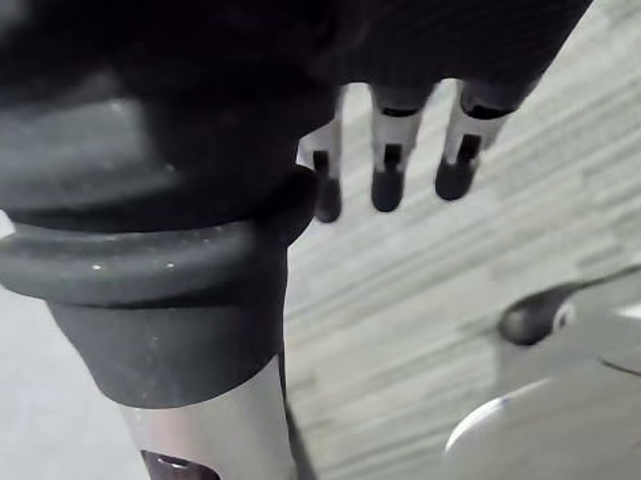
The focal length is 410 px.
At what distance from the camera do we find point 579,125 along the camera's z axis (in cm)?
54.9

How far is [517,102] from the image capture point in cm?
10.6

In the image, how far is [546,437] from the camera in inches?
6.17

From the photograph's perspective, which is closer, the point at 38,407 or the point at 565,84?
the point at 38,407

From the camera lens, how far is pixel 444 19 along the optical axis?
64 mm

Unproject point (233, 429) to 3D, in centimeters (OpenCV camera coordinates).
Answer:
(-1.6, 3.5, 7.6)

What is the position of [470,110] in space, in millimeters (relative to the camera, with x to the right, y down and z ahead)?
(44, -38, 119)

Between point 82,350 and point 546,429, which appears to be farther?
point 546,429

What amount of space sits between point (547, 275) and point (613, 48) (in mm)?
323

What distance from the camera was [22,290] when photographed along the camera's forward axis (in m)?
0.062

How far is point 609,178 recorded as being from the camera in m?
0.521

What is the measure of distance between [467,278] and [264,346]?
570mm

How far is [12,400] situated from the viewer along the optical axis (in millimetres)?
413

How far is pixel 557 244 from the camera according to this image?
1.776 feet

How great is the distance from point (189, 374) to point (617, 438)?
0.503 ft

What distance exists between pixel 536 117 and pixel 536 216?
14.5cm

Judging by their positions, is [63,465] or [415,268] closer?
[63,465]

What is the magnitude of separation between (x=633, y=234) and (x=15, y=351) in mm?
721

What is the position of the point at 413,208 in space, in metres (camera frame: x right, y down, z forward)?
(0.149, -0.050, 0.651)

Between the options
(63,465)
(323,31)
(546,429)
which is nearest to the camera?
(323,31)

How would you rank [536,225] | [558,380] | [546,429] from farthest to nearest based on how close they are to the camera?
[536,225] > [558,380] > [546,429]

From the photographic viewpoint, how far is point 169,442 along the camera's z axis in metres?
0.073

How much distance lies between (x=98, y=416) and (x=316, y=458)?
356 mm
